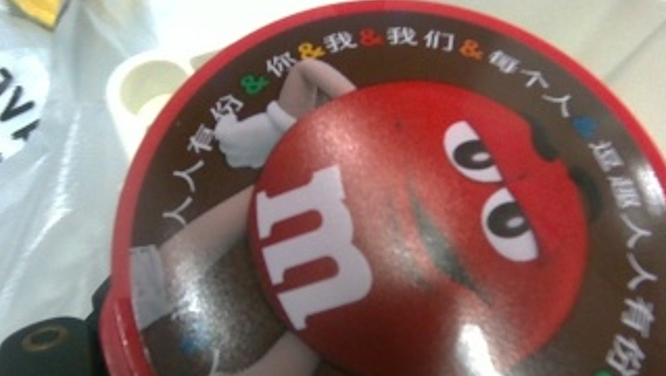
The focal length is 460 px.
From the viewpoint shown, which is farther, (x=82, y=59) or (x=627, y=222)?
(x=82, y=59)

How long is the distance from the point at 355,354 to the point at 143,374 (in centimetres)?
1.9

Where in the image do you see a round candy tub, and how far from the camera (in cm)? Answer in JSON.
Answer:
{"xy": [403, 245], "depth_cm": 4.2}

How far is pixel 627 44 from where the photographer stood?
0.175m

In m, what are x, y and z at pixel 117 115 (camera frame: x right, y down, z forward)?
(-0.044, -0.015, 0.092)

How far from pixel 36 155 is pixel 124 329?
4.51 inches

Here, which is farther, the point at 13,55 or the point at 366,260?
the point at 13,55

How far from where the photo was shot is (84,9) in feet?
0.447

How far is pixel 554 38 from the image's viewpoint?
168mm

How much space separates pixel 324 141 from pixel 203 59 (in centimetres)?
6.5

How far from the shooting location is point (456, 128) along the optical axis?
4.8cm

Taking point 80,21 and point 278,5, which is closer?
point 80,21

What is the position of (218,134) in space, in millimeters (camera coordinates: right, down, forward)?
(-12, -6, 48)

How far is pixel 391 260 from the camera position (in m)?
0.042

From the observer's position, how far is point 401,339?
3.9 cm

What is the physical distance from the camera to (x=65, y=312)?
100 mm

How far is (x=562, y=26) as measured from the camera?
16.3 centimetres
